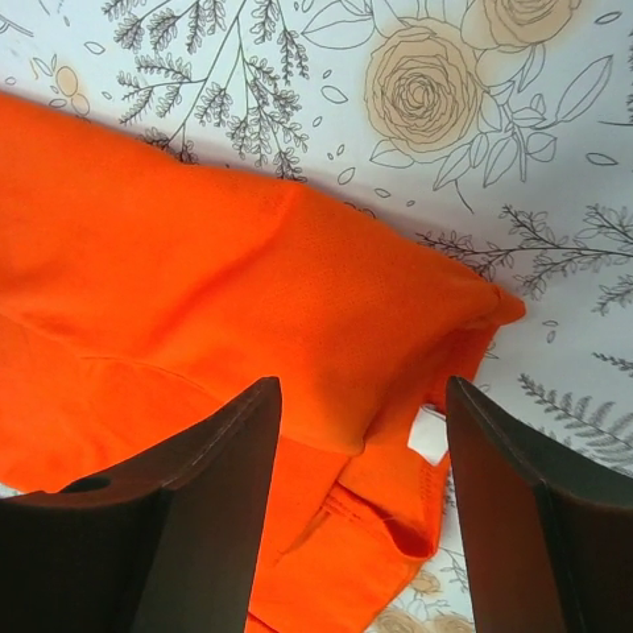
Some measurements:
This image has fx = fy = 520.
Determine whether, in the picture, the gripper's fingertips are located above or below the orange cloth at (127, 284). below
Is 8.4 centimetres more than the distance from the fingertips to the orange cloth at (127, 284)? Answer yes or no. no
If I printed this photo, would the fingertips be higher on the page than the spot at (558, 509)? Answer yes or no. yes
